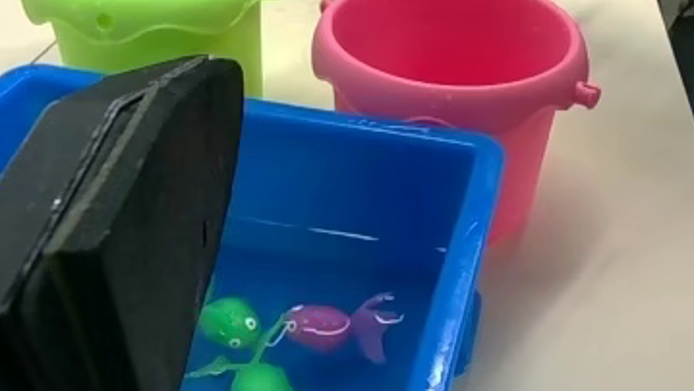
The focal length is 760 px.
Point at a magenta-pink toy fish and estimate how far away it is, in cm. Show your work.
Pixel: (321, 328)
Edge pixels: (291, 310), (386, 329)
Size in pixels = sqrt((386 - 291)^2 + (329 - 310)^2) = 97 px
Real size ≈ 3.5 cm
Depth = focal length * real size / size in pixels = 760 * 3.5 / 97 = 27.4 cm
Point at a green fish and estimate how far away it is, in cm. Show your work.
Pixel: (231, 326)
Edge pixels: (223, 345), (238, 299)
Size in pixels = sqrt((238 - 223)^2 + (345 - 299)^2) = 48 px
Real size ≈ 1.6 cm
Depth = focal length * real size / size in pixels = 760 * 1.6 / 48 = 25.3 cm
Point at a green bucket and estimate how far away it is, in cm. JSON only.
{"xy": [192, 6], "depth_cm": 32.3}
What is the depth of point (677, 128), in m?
0.392
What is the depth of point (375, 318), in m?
0.275
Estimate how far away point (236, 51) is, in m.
0.352
